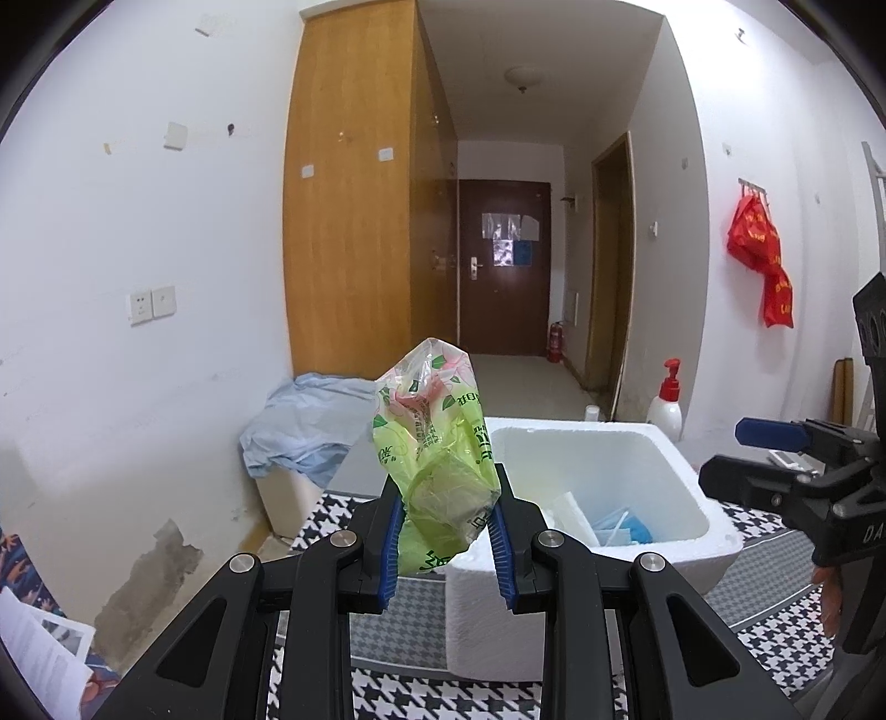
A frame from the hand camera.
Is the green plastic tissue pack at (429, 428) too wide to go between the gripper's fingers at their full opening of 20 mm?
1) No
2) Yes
2)
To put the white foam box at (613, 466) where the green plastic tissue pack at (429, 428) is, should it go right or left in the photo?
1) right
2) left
2)
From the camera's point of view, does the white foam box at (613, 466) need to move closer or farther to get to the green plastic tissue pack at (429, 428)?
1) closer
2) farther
1)
